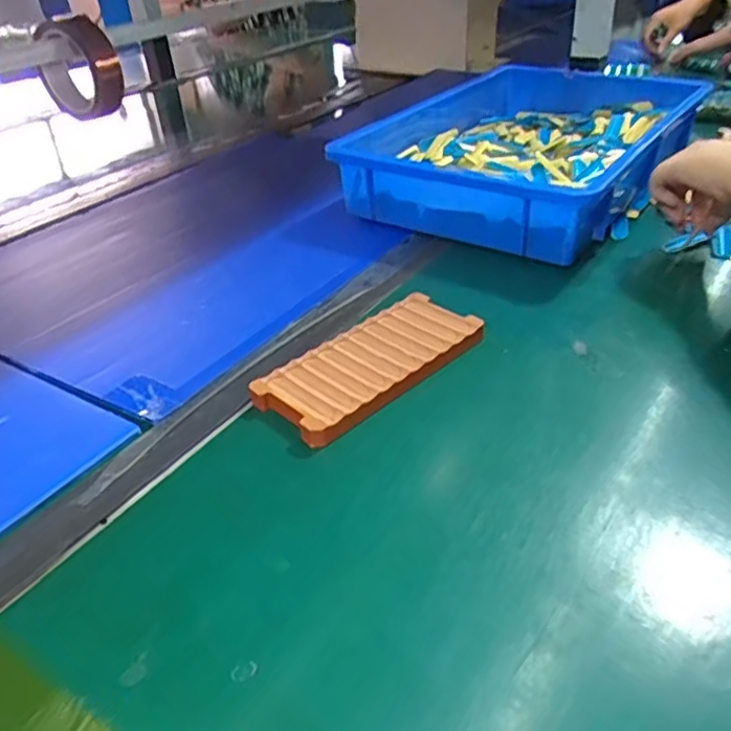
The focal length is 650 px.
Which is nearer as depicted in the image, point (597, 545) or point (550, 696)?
point (550, 696)

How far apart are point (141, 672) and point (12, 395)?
0.275 meters

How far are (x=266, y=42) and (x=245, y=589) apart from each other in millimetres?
2462

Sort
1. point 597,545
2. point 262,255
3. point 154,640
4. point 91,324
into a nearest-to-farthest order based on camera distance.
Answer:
point 154,640 < point 597,545 < point 91,324 < point 262,255

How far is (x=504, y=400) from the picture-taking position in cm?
45.3

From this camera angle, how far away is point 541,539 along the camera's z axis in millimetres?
354

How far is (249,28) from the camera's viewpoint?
7.584 ft

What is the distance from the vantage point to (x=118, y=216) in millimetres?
777

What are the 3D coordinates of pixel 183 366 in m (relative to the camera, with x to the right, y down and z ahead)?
(-0.140, 0.000, 0.497)

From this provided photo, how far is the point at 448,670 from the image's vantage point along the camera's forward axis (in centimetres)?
29.5

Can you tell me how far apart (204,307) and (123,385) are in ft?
0.384

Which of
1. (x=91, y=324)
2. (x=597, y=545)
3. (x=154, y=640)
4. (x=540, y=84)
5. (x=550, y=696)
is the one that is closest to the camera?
(x=550, y=696)

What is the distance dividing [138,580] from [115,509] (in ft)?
0.187

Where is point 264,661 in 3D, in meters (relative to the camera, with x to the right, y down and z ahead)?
(-0.047, 0.139, 0.304)

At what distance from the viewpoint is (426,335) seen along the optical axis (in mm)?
497

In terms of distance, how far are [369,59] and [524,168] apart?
2.964 ft

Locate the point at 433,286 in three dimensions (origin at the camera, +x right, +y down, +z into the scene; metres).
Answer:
(0.061, -0.072, 0.589)

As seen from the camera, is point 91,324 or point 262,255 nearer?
point 91,324

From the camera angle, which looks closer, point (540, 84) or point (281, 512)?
point (281, 512)

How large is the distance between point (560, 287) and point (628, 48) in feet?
3.582

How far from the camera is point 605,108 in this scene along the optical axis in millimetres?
887

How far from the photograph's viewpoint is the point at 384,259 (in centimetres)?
63.7

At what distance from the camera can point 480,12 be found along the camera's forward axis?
4.370ft
